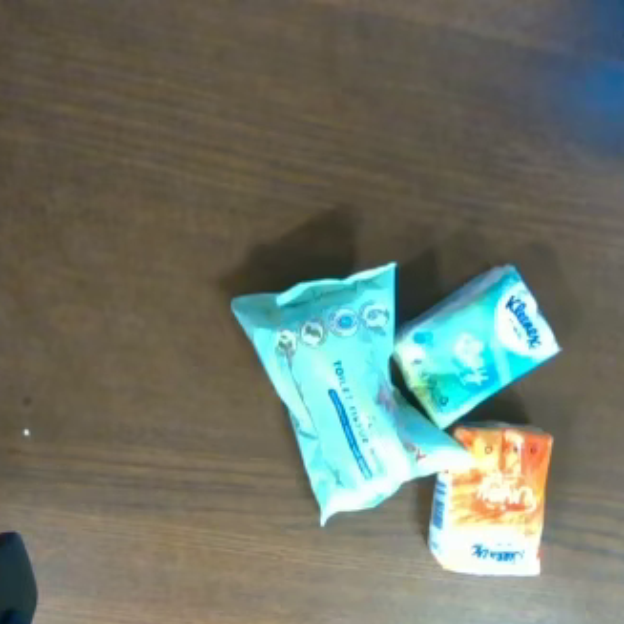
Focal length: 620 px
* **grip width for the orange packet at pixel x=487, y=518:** 2.2 inches.
